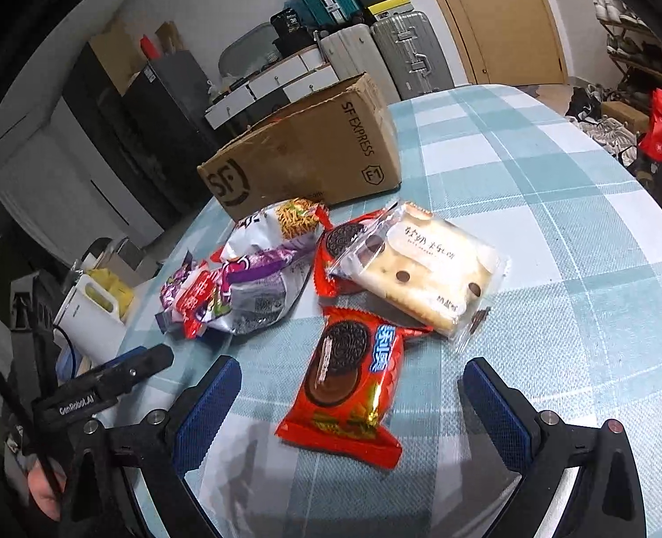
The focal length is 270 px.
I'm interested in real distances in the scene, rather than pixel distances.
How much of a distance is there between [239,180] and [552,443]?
0.994 feet

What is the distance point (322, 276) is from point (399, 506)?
0.461ft

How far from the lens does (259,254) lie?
18.3 centimetres

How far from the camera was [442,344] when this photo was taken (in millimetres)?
128

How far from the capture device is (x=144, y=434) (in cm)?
5.3

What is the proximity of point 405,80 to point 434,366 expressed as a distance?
171.9 cm

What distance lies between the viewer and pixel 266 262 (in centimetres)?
17.5

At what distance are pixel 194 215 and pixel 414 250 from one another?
278.2 centimetres

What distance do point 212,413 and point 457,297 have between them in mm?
119

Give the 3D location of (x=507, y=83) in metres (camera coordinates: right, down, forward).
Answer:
(1.366, -1.538, 1.461)

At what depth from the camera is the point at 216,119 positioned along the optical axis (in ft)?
5.37

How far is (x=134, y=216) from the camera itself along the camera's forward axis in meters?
2.51

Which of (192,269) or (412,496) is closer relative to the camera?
(412,496)

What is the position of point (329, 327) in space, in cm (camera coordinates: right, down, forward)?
(-0.1, 3.0, 13.7)

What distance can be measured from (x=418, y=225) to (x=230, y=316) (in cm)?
13.3

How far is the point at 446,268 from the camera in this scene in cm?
13.0

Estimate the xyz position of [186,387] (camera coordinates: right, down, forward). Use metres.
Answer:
(-0.133, 0.103, 0.204)

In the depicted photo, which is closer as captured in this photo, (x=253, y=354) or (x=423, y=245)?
(x=423, y=245)

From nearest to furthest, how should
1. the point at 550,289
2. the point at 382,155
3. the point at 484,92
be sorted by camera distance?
the point at 550,289 < the point at 382,155 < the point at 484,92

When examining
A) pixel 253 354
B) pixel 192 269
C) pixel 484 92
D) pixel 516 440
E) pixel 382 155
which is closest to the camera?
pixel 516 440

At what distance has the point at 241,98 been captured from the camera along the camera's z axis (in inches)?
59.74

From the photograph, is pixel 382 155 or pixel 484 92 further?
pixel 484 92

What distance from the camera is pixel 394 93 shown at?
1.40 metres
